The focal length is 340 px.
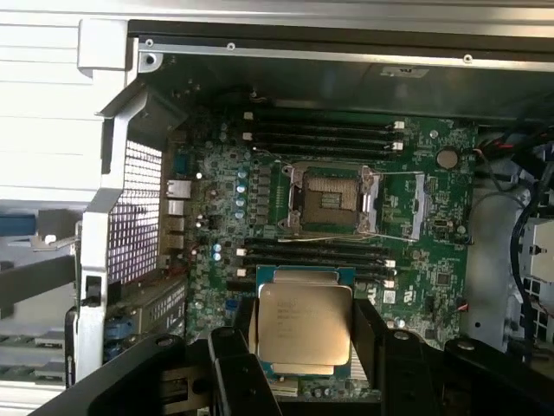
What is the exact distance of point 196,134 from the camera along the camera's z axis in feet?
1.18

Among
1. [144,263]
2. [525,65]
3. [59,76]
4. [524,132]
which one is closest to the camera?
[525,65]

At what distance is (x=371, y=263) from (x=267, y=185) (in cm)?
13.4

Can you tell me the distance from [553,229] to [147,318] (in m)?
0.32

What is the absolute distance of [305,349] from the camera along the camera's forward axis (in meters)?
0.14

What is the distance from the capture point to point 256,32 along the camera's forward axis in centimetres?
20.1

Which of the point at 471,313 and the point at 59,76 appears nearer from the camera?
the point at 471,313

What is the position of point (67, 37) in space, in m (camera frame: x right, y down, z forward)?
(-0.237, -0.198, 0.382)

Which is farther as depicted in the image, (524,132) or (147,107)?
(524,132)

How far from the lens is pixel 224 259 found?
1.185 ft

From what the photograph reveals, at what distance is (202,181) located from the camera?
360 millimetres

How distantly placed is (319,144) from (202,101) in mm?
126

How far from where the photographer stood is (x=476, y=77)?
225mm

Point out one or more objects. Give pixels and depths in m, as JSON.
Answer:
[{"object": "cpu", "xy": [305, 323], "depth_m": 0.136}]

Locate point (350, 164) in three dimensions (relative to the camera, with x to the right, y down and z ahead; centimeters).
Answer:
(7.6, -4.9, 35.0)

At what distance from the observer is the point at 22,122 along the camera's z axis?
39.1 cm

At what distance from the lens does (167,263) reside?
1.117ft

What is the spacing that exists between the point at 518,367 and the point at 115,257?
22.1 centimetres
